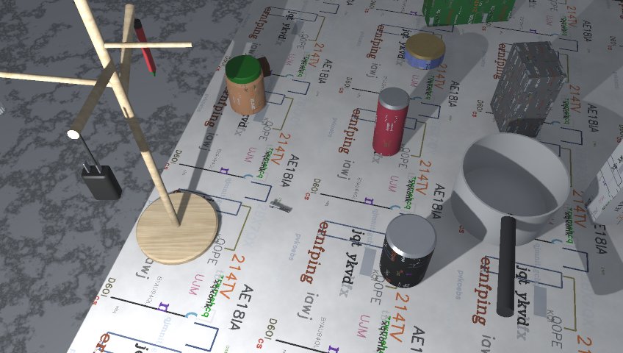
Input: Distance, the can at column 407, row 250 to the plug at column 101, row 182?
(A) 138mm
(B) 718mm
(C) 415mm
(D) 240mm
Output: C
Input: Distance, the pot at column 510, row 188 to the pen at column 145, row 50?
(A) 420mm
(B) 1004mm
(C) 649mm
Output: C
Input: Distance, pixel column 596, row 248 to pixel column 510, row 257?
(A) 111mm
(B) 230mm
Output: B
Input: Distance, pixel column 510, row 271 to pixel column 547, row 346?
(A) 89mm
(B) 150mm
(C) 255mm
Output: B
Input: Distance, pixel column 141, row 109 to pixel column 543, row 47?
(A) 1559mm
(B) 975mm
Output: A
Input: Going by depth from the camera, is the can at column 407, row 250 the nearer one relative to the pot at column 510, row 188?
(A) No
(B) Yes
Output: B
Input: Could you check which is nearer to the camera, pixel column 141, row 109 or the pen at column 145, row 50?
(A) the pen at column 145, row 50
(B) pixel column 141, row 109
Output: A
